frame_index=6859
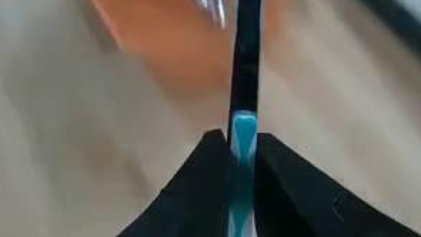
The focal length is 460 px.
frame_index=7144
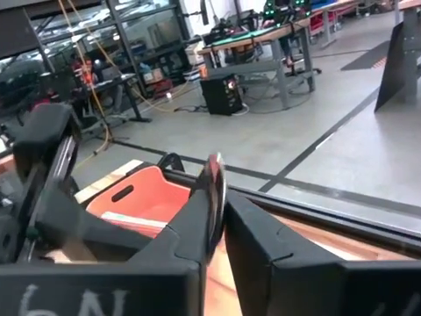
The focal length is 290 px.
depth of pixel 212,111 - 3.82m
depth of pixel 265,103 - 3.64m
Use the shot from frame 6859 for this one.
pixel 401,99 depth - 0.35m
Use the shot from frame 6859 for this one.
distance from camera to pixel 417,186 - 0.32m
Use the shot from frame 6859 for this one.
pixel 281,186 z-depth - 0.08m
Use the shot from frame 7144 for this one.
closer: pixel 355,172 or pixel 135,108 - pixel 355,172
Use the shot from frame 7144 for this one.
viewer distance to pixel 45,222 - 0.13m
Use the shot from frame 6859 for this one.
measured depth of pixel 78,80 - 0.40m
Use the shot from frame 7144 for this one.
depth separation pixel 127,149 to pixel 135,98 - 1.46m
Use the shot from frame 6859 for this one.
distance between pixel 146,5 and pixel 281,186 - 0.36m
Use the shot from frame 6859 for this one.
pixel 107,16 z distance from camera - 0.39m
